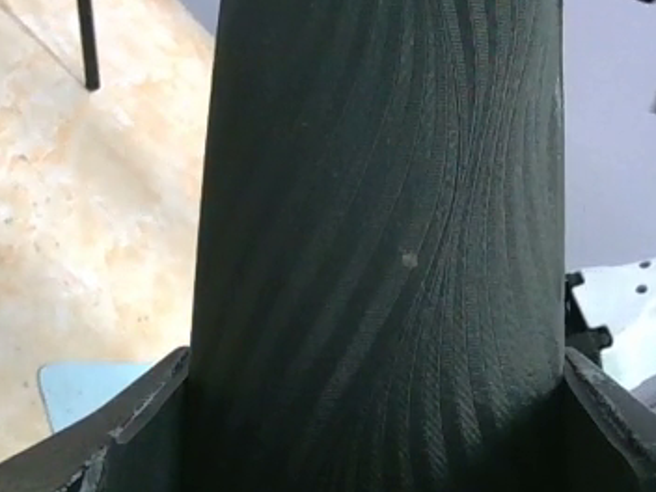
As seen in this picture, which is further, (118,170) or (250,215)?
(118,170)

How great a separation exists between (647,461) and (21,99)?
17.85 inches

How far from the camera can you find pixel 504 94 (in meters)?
0.13

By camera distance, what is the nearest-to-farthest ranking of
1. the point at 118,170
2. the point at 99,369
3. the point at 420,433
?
the point at 420,433
the point at 99,369
the point at 118,170

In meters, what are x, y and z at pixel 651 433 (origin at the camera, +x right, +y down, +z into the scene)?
(0.041, 0.024, 0.098)

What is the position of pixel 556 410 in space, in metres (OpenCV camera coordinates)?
(0.037, 0.026, 0.126)

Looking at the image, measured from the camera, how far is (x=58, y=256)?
0.42 m

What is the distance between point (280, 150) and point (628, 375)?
379 mm

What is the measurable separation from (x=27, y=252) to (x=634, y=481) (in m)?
0.36

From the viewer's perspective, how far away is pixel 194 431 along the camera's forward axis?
13.1cm

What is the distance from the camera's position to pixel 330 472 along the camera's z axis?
120 mm

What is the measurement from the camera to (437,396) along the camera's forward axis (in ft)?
0.39

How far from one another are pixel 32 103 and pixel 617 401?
43.8cm

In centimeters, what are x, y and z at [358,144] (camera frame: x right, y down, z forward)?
(0.5, -1.6, 12.4)

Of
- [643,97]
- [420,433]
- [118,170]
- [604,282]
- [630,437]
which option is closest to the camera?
[630,437]

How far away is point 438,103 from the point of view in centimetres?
12.5

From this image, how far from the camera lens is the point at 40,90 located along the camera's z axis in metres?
0.49

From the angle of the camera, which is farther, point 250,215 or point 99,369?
point 99,369

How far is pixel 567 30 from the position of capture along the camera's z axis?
0.70 m

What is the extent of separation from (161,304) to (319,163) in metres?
0.34

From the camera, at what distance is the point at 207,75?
0.67m

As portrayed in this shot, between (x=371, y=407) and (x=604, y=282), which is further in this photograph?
(x=604, y=282)

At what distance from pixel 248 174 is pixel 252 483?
0.158 feet
